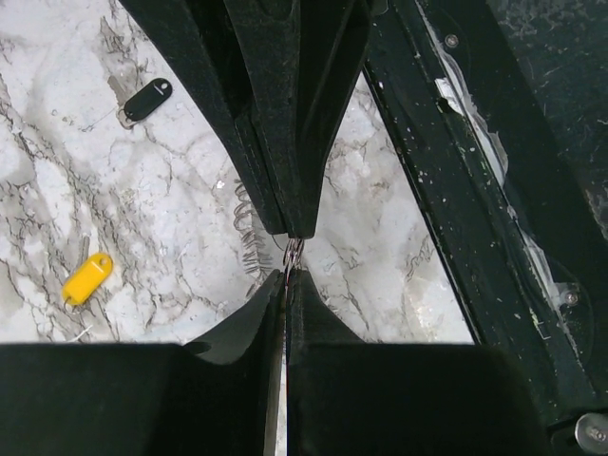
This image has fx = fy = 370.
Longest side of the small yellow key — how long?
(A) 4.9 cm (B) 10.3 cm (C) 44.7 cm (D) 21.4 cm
(A)
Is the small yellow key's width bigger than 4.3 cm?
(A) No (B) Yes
(A)
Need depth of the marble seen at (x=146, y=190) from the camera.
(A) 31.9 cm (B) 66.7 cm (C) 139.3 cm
(A)
